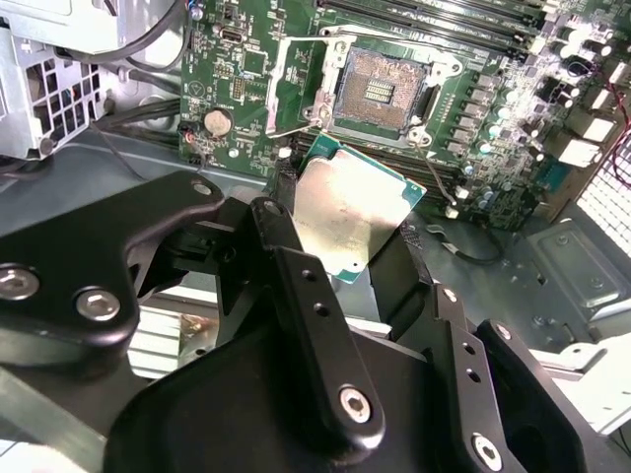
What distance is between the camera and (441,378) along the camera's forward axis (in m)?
0.086

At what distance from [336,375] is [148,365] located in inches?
20.79

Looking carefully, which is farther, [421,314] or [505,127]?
[505,127]

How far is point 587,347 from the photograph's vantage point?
0.222 meters

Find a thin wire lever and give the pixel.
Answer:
[440, 182]

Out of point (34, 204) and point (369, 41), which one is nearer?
point (34, 204)

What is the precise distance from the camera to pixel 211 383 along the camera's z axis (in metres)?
0.064

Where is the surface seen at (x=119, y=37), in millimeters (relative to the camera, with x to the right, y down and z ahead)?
(-100, -101, 199)

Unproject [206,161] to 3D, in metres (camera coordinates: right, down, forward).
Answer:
(-0.088, -0.059, 0.319)

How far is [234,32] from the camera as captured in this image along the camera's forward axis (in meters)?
0.255

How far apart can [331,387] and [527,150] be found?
1.017 ft

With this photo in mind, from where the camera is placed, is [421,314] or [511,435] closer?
[511,435]

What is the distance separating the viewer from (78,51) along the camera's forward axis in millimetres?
209

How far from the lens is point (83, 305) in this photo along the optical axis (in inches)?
2.44

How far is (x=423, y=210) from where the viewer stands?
0.342 metres

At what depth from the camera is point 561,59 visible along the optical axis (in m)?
0.268

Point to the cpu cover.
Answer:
(278, 87)

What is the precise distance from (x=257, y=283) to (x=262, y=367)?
1.13 inches

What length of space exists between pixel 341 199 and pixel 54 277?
3.95 inches
